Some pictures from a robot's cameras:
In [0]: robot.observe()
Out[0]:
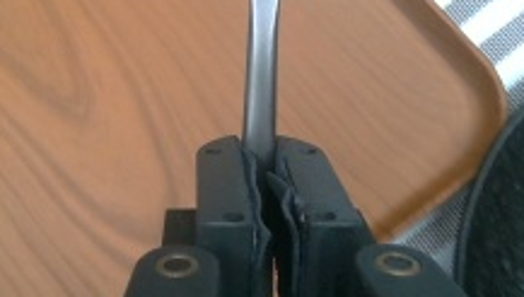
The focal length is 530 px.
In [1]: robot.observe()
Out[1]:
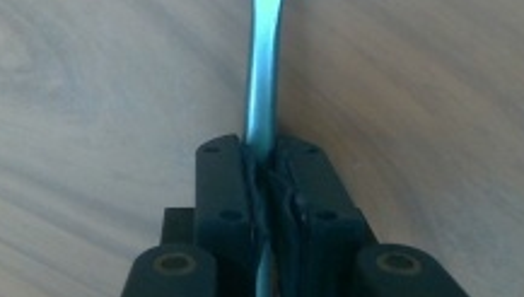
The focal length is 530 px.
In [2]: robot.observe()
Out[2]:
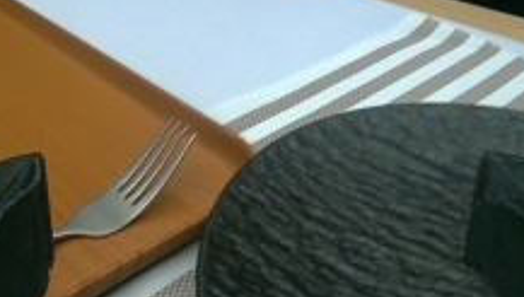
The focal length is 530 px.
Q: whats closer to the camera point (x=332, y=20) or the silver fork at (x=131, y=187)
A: The silver fork at (x=131, y=187) is closer.
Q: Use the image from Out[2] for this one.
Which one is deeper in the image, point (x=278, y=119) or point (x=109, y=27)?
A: Point (x=109, y=27) is the more distant one.
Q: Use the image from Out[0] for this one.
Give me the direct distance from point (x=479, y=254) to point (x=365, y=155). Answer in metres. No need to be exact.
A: Straight line: 0.06 metres.
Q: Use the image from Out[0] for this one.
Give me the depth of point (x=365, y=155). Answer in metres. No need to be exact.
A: Point (x=365, y=155) sits about 0.23 metres away.
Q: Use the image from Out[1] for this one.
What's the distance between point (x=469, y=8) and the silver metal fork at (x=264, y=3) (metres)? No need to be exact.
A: My estimate is 0.04 metres.
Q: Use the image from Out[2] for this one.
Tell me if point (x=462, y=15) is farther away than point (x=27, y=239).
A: Yes.
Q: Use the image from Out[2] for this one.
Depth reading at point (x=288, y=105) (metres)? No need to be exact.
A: Estimated at 0.30 metres.
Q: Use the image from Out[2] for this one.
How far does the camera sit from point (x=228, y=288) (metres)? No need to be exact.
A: About 0.17 metres from the camera.
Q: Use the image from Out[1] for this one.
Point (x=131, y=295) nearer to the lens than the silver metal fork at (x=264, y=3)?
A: Yes.
